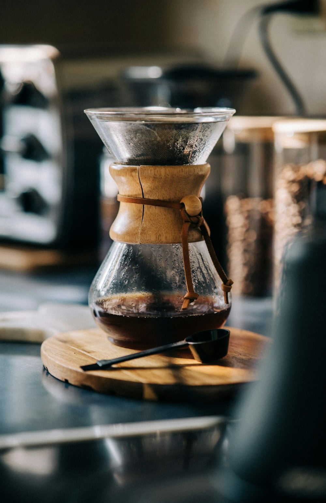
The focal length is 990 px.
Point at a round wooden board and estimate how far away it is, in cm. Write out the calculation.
Location: (151, 367)
Opposite edges: (42, 361), (256, 373)
Apparent size = √((256 - 42)² + (373 - 361)²) = 214 px
Actual size ≈ 17.4 cm
Depth = focal length × actual size / apparent size = 990 × 17.4 / 214 = 80.5 cm
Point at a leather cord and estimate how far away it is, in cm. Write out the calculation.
Location: (185, 244)
Opposite edges: (157, 199), (226, 303)
Apparent size = √((226 - 157)² + (303 - 199)²) = 125 px
Actual size ≈ 10.4 cm
Depth = focal length × actual size / apparent size = 990 × 10.4 / 125 = 82.4 cm
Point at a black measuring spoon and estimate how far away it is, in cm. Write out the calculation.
Location: (196, 343)
Opposite edges: (80, 368), (228, 340)
Apparent size = √((228 - 80)² + (368 - 340)²) = 151 px
Actual size ≈ 12.5 cm
Depth = focal length × actual size / apparent size = 990 × 12.5 / 151 = 82.0 cm
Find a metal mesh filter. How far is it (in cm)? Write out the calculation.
Location: (159, 138)
Opposite edges: (100, 136), (217, 139)
Apparent size = √((217 - 100)² + (139 - 136)²) = 117 px
Actual size ≈ 9.8 cm
Depth = focal length × actual size / apparent size = 990 × 9.8 / 117 = 82.9 cm
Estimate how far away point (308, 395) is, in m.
0.63
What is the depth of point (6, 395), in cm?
80.6
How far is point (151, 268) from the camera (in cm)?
84.0
